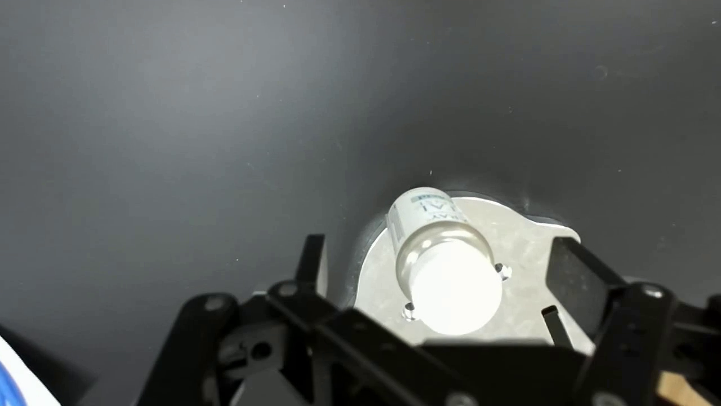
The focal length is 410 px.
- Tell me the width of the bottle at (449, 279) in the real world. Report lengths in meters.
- 0.048 m
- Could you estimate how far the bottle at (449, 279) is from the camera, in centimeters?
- 18.4 cm
